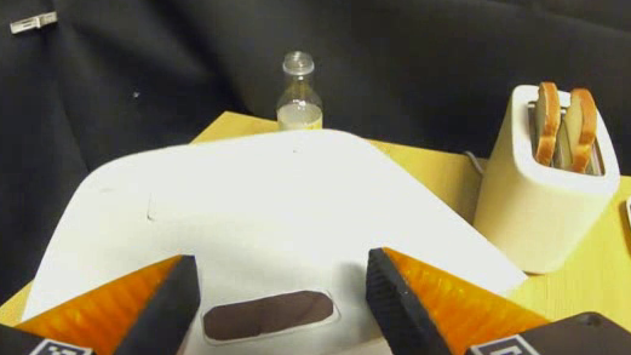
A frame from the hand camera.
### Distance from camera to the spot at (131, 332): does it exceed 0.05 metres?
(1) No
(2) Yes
(2)

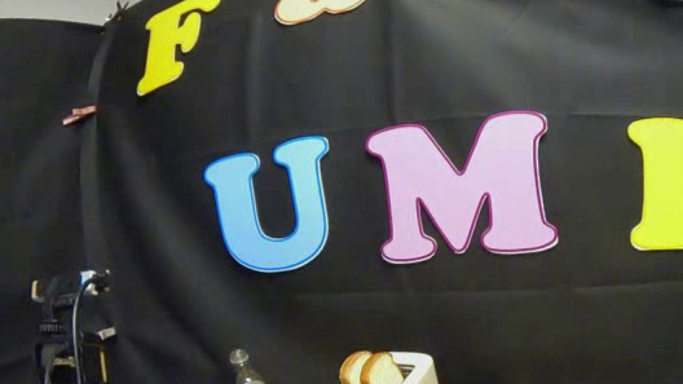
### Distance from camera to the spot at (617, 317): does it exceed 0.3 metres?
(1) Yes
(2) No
(1)

